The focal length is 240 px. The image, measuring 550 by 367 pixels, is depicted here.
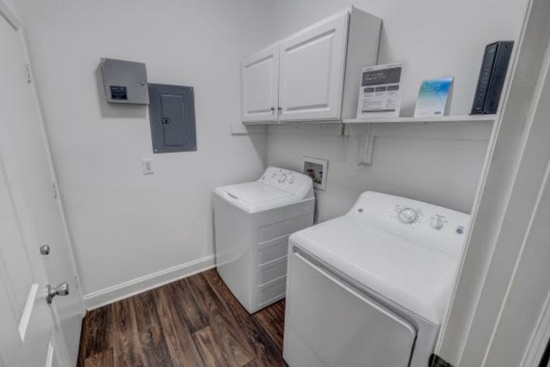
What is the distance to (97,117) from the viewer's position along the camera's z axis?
1.63 metres

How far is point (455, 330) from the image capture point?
461 mm

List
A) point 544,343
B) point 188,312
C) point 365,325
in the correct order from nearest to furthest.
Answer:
point 544,343 → point 365,325 → point 188,312

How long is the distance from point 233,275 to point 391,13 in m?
2.09

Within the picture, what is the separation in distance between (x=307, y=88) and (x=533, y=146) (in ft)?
4.29

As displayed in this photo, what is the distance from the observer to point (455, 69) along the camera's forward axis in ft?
3.78

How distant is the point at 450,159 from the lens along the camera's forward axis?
1.22 meters

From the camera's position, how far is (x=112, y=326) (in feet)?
5.68

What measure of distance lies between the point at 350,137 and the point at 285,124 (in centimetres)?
72

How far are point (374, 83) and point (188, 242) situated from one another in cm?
197

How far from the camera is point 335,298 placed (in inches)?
40.4

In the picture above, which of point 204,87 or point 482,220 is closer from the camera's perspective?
point 482,220

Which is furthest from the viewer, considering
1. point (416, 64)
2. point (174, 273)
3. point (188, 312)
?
point (174, 273)

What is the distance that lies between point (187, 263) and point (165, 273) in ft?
0.66

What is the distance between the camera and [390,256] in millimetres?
1025

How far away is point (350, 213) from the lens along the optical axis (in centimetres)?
148

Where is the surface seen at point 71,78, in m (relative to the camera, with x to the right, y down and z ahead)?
(-1.28, -0.66, 1.51)

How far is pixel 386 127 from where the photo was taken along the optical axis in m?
1.46

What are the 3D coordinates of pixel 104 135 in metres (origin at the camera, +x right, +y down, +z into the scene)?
(-1.19, -0.34, 1.68)

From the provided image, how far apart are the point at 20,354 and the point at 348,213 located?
141 centimetres

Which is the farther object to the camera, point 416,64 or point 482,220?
point 416,64

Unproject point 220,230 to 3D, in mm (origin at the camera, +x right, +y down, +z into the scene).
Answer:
(-473, 404, 2068)
